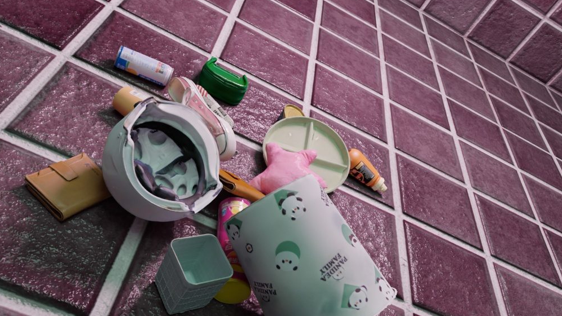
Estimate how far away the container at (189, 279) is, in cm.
88.0
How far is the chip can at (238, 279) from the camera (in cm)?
99.8
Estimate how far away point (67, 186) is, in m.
0.928
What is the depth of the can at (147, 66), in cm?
126.9
